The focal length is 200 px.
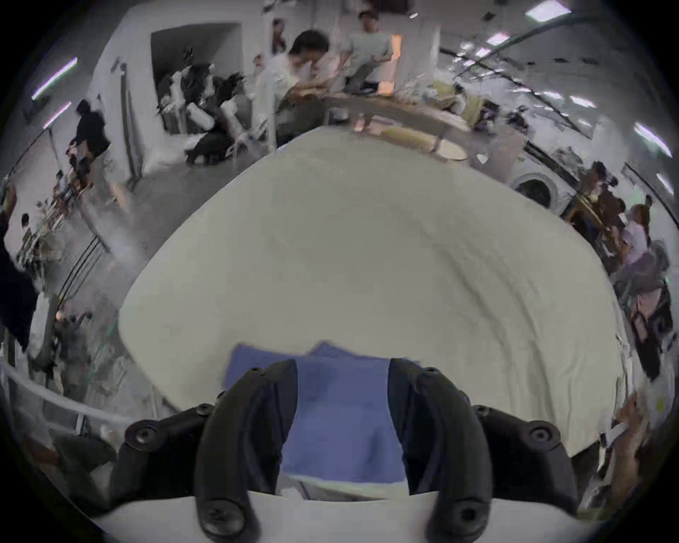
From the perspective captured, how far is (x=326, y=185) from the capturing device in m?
0.484

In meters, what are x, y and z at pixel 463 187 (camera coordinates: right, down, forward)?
(0.449, -0.310, 0.602)

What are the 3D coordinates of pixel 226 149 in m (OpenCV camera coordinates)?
(-1.250, -1.350, 1.722)

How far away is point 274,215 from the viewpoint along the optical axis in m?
0.402

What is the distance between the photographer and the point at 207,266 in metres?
0.316

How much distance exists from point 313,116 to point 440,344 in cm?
145.2

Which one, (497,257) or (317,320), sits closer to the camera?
(317,320)

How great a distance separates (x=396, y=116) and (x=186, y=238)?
3.466ft

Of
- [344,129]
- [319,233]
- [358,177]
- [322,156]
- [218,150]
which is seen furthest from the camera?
[218,150]

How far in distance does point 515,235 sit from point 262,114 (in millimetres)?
1544

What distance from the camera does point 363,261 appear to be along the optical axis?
0.349 metres

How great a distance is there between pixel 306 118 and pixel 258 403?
149.0 centimetres

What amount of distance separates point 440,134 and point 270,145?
95.5cm

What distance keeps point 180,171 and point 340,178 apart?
2.500m

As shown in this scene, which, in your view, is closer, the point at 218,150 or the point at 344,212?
the point at 344,212

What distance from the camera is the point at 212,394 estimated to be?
20.2cm

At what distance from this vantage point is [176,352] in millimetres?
224

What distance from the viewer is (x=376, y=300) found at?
0.305 meters

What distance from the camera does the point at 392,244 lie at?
0.377 m

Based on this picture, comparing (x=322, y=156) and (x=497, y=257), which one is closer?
(x=497, y=257)

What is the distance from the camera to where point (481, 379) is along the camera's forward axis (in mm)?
234

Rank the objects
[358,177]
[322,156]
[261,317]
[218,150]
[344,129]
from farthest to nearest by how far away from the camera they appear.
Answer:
[218,150] → [344,129] → [322,156] → [358,177] → [261,317]

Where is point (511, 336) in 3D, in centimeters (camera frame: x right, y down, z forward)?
(32.2, 12.1, 27.6)
